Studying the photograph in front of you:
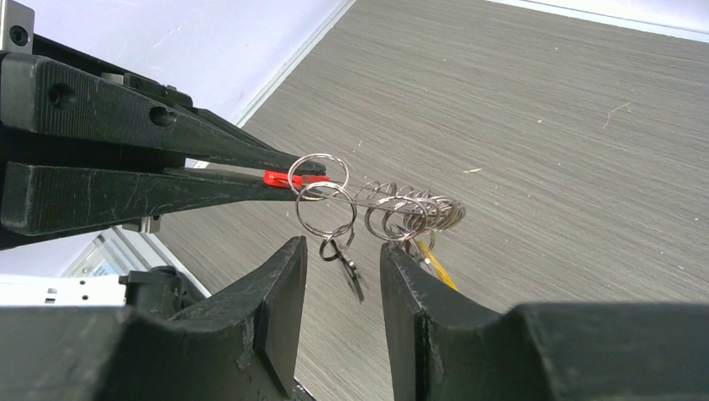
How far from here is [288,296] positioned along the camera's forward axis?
103 millimetres

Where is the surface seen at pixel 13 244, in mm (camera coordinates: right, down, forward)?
(-110, 14, 115)

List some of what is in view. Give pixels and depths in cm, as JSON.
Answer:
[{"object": "small dark key", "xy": [351, 273], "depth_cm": 50.3}]

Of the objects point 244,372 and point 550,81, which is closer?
point 244,372

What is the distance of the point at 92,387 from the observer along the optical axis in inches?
1.18

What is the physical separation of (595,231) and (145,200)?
486mm

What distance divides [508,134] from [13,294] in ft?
2.047

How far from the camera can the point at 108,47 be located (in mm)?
561

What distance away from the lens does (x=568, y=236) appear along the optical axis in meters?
0.452

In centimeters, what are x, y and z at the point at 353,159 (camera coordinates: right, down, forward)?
(-0.2, -6.7, 60.0)

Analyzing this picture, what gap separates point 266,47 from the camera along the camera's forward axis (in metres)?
0.775

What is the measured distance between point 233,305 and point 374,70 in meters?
0.659

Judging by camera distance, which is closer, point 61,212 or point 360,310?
point 61,212

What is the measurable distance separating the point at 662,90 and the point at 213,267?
27.66 inches

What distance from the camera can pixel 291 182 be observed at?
6.72 inches

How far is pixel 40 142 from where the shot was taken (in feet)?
0.374

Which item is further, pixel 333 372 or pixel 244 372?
pixel 333 372

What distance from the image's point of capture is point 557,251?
1.471ft
